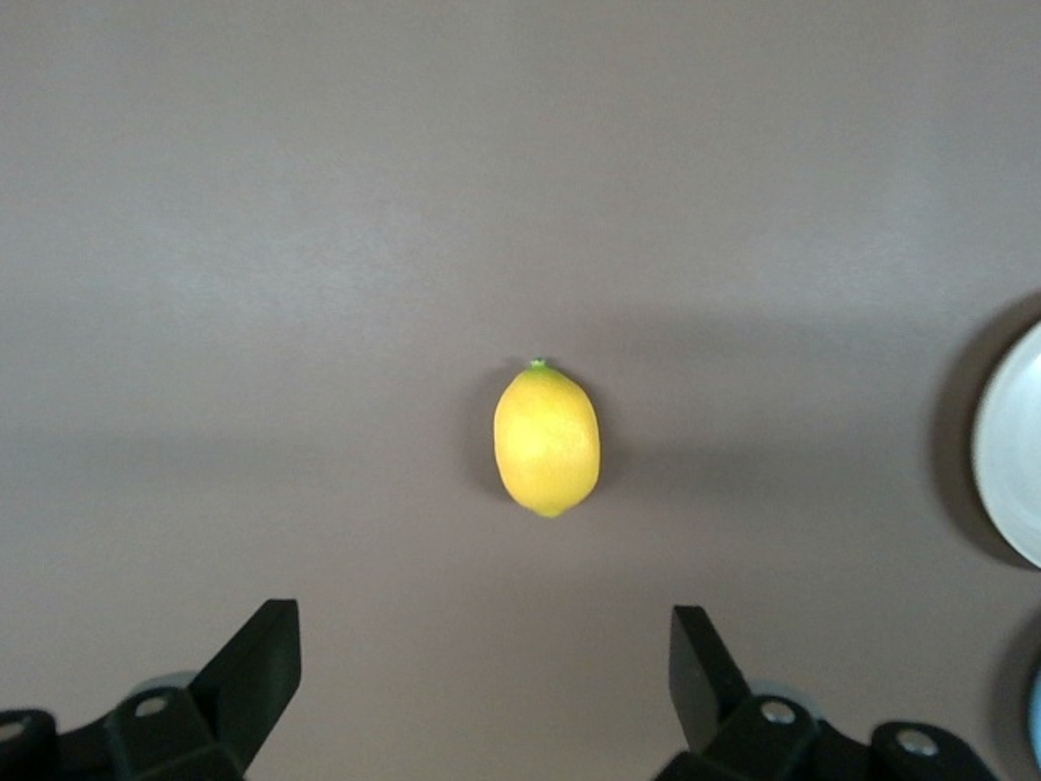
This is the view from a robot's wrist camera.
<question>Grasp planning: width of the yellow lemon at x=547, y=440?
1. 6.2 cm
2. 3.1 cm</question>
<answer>1</answer>
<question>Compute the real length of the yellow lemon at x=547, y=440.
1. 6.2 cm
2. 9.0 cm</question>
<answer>2</answer>
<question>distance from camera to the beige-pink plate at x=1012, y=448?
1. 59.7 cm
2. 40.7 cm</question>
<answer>2</answer>
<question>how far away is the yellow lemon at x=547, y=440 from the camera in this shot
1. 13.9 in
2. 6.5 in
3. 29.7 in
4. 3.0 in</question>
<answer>1</answer>
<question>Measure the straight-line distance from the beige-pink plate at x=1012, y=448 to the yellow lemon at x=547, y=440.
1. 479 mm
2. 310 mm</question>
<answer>2</answer>
